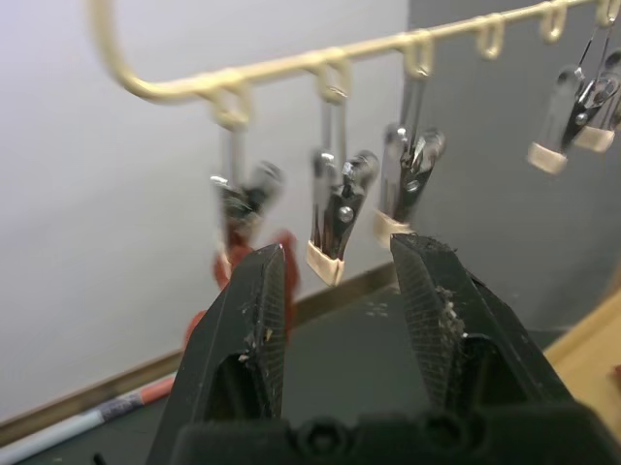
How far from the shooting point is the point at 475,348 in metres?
0.065

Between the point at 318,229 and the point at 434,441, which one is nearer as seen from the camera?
the point at 434,441

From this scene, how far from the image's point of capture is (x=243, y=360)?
64mm

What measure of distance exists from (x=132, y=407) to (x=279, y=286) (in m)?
1.067

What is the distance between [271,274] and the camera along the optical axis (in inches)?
3.38

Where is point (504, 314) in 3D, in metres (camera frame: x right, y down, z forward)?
(0.034, 0.015, 0.068)

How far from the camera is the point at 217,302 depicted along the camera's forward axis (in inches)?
2.97

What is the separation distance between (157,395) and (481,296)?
108.2cm

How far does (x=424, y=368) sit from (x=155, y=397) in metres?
1.070

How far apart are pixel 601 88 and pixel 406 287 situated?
0.198 meters

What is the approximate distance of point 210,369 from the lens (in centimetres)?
6.2

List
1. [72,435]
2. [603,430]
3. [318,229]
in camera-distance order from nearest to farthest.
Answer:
[603,430] → [318,229] → [72,435]

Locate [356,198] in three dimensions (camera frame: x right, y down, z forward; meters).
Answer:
(0.020, -0.014, 0.171)

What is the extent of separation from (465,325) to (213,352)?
44 millimetres

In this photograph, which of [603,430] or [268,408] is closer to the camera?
[603,430]

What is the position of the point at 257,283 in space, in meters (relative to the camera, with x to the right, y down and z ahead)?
(-0.012, 0.011, 0.079)

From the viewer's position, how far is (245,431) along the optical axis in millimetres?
52

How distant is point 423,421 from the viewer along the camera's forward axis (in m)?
0.052

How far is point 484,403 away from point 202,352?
0.051 m

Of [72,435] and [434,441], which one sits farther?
[72,435]

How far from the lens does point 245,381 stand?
6.6 centimetres

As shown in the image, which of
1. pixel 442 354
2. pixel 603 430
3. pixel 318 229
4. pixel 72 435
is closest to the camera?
pixel 603 430

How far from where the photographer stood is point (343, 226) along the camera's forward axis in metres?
0.174
